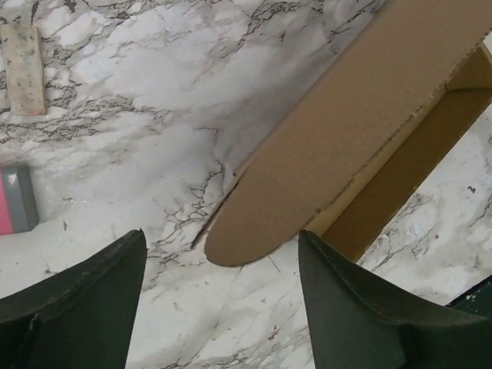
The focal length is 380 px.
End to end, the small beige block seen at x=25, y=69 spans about 2 inches.
